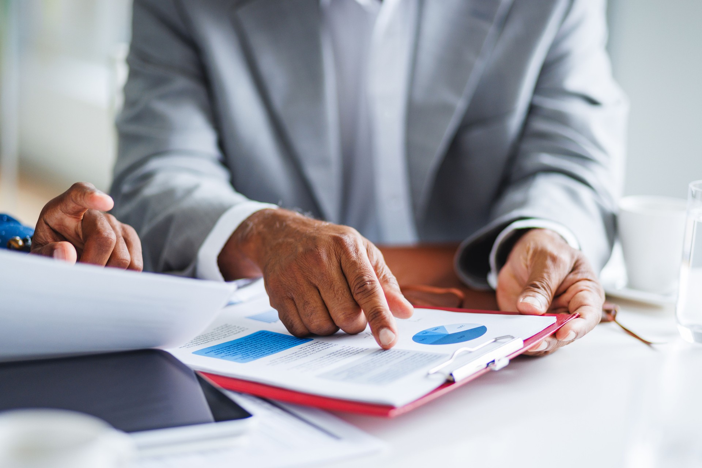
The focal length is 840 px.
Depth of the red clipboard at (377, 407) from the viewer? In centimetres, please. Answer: 52.9
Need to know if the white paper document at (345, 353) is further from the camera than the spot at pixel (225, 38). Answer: Nope
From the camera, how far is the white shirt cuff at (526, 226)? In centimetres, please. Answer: 83.9
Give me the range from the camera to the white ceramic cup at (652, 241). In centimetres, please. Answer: 87.7
